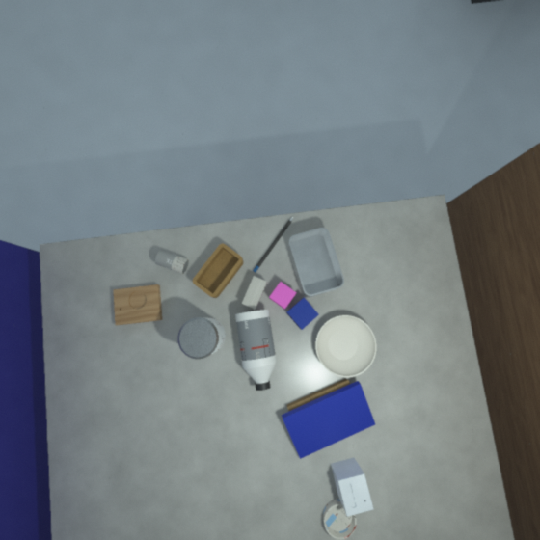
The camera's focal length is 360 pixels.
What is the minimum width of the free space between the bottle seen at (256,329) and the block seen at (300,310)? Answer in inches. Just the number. 1.4
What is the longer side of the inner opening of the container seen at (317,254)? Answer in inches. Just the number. 4.8
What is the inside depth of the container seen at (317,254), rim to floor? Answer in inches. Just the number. 1.9
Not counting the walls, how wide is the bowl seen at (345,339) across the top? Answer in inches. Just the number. 4.6
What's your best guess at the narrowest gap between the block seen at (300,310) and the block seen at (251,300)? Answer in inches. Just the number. 2.4
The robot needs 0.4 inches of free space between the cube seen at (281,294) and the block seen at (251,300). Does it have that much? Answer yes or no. yes
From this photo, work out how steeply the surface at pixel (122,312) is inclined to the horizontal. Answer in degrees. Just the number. 1
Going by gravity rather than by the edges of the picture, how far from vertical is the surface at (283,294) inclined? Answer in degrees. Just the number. 90
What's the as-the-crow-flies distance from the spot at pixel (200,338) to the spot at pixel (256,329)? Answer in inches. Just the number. 4.3
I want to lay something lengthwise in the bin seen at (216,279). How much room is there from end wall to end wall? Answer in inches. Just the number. 3.5
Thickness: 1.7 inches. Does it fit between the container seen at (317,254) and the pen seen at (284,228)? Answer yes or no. no
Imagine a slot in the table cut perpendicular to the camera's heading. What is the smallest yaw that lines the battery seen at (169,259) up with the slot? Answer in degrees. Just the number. 20
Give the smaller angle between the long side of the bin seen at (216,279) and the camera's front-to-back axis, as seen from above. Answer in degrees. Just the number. 34
